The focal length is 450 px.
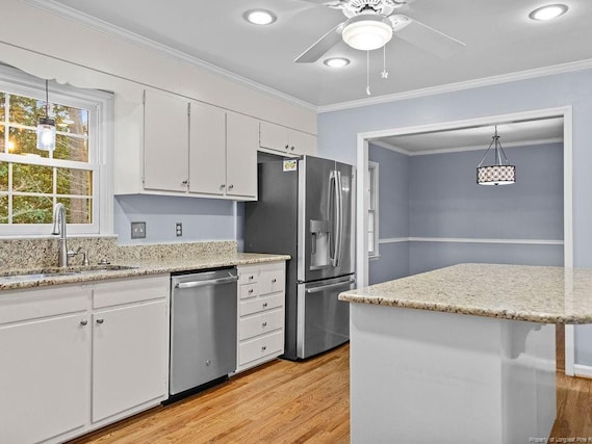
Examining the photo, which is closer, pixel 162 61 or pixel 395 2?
pixel 395 2

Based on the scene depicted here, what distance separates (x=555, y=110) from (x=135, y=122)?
318 centimetres

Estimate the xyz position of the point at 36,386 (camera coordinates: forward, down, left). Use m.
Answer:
(2.22, 0.79, 1.25)

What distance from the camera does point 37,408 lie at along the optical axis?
222 cm

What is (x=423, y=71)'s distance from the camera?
3.67m

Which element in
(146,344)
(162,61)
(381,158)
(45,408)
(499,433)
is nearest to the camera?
(499,433)

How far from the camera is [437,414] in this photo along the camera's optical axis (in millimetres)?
1644

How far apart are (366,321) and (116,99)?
93.8 inches

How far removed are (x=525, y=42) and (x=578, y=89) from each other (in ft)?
2.49

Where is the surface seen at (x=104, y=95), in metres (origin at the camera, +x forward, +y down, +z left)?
(3.20, -0.89, 1.34)

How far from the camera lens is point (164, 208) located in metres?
3.59

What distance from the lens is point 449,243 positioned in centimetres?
726

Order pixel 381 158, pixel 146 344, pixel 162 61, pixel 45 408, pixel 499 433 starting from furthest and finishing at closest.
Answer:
1. pixel 381 158
2. pixel 162 61
3. pixel 146 344
4. pixel 45 408
5. pixel 499 433

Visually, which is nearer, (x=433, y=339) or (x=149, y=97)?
(x=433, y=339)

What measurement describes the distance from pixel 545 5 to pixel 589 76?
122cm

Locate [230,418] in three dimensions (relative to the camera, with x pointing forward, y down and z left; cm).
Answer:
(273, 118, 39)

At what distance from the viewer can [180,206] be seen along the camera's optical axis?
3716mm

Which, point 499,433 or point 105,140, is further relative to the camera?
point 105,140

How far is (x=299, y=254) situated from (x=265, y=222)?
0.46m

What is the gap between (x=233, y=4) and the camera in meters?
2.59

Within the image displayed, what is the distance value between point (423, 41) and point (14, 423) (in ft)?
9.24

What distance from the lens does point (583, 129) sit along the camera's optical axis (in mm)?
3425

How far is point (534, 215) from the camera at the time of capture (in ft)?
21.6
